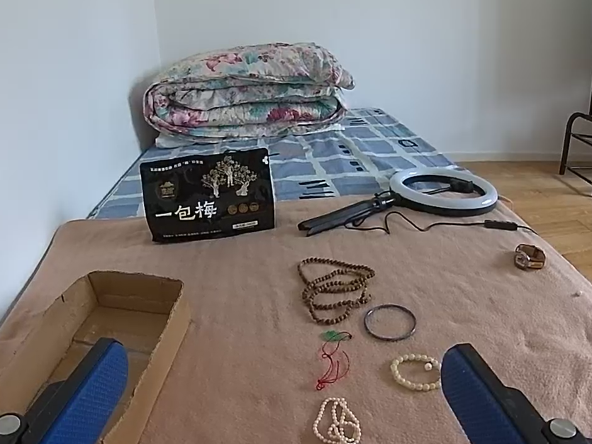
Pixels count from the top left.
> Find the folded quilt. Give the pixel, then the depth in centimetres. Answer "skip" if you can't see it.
column 245, row 92, 128.8 centimeters
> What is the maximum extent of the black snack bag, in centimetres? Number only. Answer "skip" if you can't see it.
23.9
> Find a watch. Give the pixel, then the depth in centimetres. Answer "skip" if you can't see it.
column 530, row 256, 57.8 centimeters
